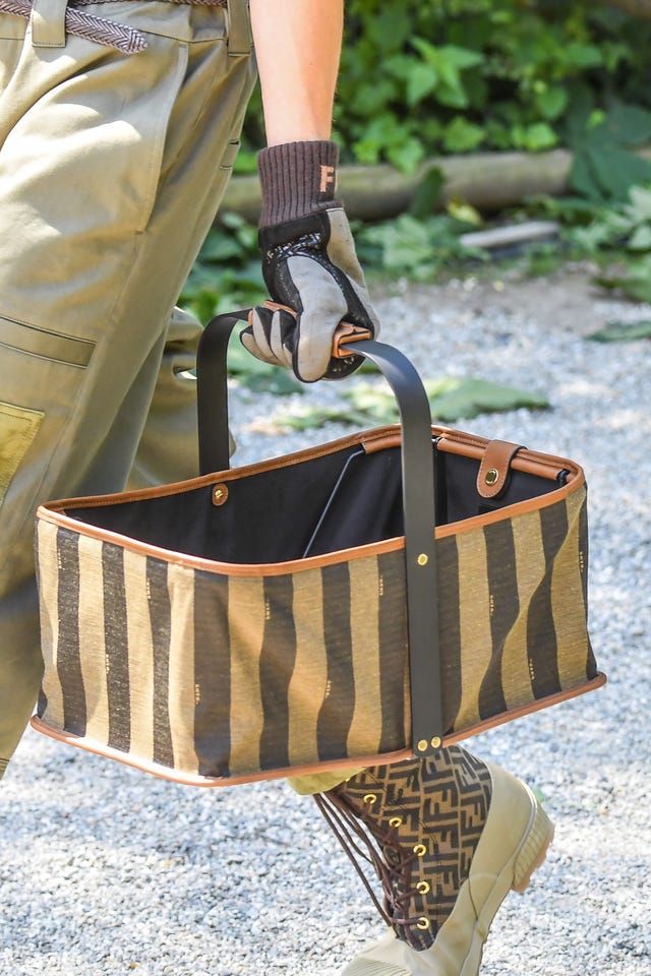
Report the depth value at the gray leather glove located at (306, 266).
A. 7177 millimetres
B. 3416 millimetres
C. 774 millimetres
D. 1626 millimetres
D.
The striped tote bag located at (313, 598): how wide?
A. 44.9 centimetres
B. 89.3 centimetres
A.
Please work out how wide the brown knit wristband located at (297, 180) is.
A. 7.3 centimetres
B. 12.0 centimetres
A.
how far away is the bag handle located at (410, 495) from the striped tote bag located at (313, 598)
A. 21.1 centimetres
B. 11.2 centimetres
B.
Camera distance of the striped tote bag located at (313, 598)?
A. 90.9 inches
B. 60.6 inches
B.
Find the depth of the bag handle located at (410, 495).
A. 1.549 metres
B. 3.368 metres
A.
